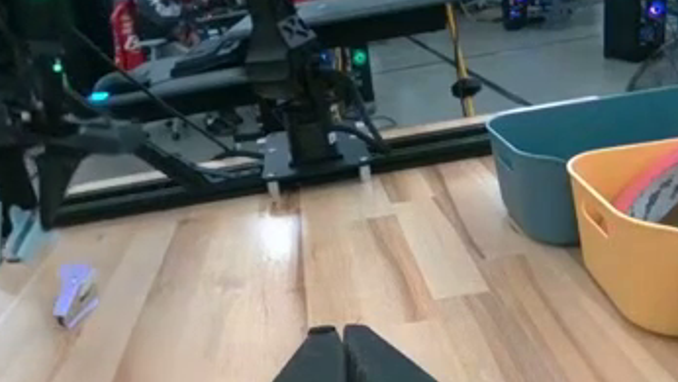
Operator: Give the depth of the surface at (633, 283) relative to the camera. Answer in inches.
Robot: That's 15.2 in.
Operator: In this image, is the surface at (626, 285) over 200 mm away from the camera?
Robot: Yep
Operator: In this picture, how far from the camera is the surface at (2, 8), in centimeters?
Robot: 45.6 cm.
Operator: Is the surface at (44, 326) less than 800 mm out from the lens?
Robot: Yep
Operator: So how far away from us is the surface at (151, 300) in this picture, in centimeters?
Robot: Close to 53.2 cm.
